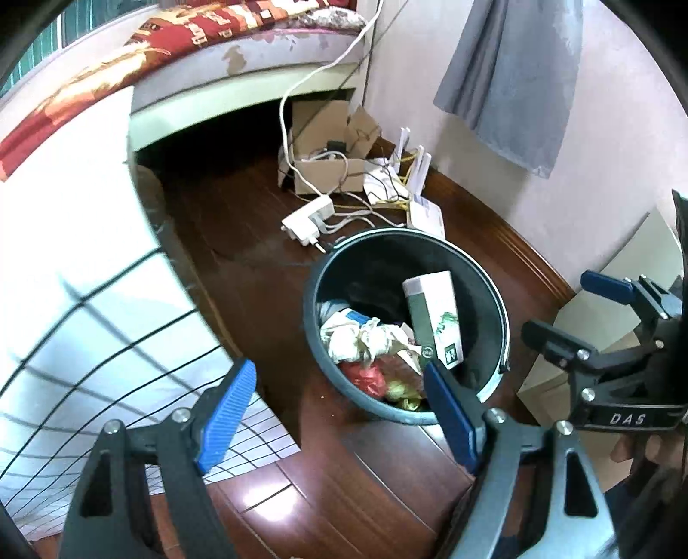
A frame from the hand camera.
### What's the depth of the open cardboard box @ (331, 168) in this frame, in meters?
Approximately 0.664 m.

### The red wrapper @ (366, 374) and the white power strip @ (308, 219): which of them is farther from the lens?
The white power strip.

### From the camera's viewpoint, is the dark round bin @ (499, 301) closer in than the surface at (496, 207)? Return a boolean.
True

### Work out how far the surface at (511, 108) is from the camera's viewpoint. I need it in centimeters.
Approximately 31.8 cm.

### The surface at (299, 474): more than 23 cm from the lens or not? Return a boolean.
True

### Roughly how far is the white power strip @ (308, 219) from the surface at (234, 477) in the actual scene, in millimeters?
Approximately 566 mm.

